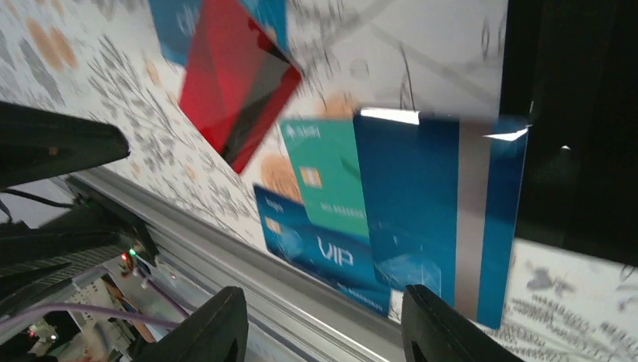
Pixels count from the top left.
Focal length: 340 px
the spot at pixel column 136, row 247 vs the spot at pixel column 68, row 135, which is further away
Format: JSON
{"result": "spot at pixel column 136, row 247"}

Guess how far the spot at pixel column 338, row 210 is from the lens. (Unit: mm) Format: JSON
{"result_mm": 150}

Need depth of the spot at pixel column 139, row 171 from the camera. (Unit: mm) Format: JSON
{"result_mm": 291}

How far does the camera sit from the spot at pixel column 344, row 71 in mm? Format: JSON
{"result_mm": 112}

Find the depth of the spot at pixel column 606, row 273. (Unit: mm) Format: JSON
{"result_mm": 92}

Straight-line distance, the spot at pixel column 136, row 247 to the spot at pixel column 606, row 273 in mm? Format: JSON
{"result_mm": 431}

